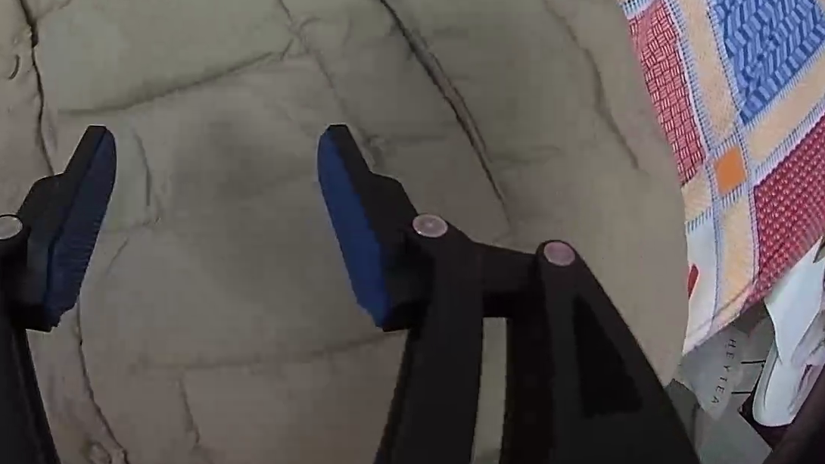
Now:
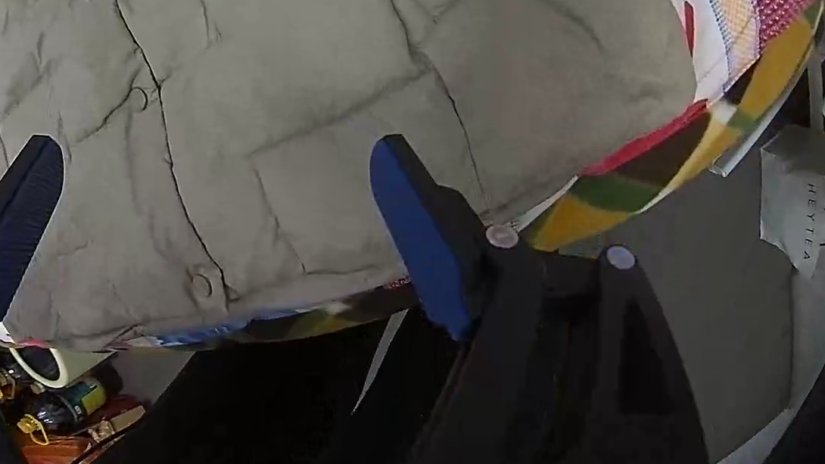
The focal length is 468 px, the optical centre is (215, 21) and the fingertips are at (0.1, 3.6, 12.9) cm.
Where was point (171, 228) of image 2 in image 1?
[73, 401]
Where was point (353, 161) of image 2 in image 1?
[298, 401]
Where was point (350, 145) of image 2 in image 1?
[299, 386]
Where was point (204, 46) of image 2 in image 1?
[140, 221]
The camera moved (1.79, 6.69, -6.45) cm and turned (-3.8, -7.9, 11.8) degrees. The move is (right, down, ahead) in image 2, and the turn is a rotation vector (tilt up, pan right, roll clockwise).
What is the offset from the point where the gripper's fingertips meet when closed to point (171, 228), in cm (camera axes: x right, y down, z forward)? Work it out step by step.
In image 1: (73, 401)
Lens distortion: too large to triangulate
Depth ~ 25.1 cm
Right of the camera ~ -2.5 cm
Down from the camera ~ 12.0 cm
From the fingertips = (right, down, depth) - fingertips = (-2.5, 12.0, 25.1) - (0.1, 3.6, 12.9) = (-2.6, 8.4, 12.2) cm
Between the fingers? no
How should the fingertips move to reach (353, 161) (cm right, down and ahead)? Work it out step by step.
In image 1: (298, 401)
Lens distortion: too large to triangulate
Depth ~ 20.5 cm
Right of the camera ~ 6.5 cm
Down from the camera ~ 6.5 cm
From the fingertips = (right, down, depth) - fingertips = (6.5, 6.5, 20.5) - (0.1, 3.6, 12.9) = (6.4, 2.9, 7.6) cm
Between the fingers? no
